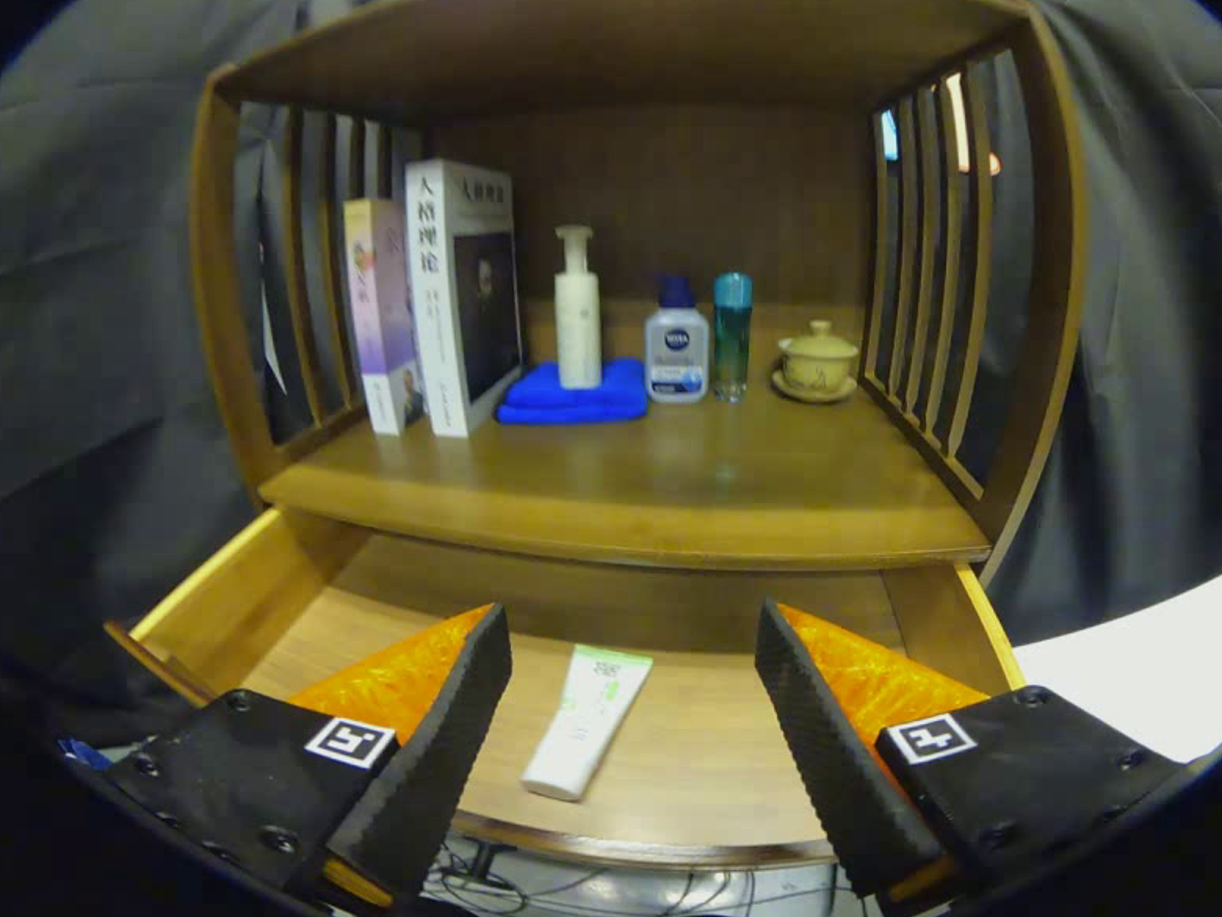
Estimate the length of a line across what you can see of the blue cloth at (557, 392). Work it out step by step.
Real size ≈ 12.6 cm
Endpoints: (505, 396), (644, 388)
Size in pixels = √((644 - 505)² + (396 - 388)²) = 139 px
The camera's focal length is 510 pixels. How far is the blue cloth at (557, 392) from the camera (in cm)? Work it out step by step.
Distance from the camera = focal length · real size / size in pixels = 510 · 12.6 / 139 = 46.2 cm
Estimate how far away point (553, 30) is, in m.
0.264
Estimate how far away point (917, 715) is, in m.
0.073
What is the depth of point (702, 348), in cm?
47.2
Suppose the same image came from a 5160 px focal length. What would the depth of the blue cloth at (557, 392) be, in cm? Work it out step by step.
Distance from the camera = focal length · real size / size in pixels = 5160 · 12.6 / 139 = 467.7 cm
